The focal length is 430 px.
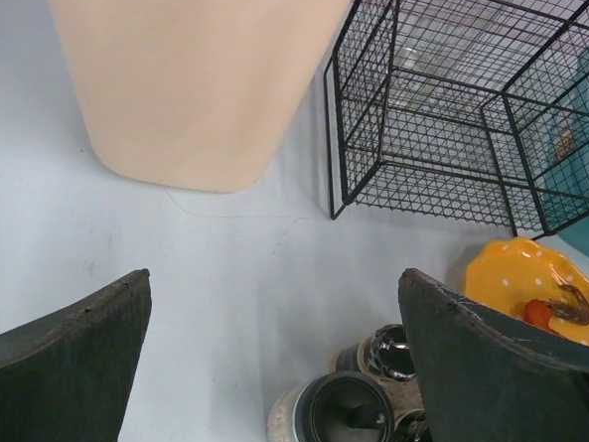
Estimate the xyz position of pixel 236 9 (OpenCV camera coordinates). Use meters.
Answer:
(-0.033, -0.120, 0.241)

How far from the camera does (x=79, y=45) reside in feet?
0.909

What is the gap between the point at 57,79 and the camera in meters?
0.452

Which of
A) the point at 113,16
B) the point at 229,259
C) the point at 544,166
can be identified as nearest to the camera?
the point at 113,16

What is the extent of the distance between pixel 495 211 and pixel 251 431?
0.393 m

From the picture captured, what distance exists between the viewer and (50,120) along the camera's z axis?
1.403 ft

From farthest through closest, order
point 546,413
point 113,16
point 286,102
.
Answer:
1. point 286,102
2. point 113,16
3. point 546,413

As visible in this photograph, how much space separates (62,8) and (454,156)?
1.539 feet

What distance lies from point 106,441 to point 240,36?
0.744 feet

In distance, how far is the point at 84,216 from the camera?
0.393 m

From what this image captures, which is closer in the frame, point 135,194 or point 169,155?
point 169,155

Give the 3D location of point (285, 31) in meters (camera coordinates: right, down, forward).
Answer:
(-0.006, -0.115, 0.259)

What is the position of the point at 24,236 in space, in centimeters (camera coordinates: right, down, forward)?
(-24.1, 1.4, 36.9)

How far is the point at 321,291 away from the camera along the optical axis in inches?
16.85

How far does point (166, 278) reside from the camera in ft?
1.275

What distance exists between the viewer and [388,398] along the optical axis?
28.4 cm

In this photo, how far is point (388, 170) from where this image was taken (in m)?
0.524

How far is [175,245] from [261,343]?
4.84 inches

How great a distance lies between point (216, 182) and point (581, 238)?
1.438 ft

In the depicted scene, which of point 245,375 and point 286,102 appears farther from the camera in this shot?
point 245,375

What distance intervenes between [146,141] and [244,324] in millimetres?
184

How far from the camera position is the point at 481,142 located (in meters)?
0.592

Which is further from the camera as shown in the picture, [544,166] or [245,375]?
[544,166]
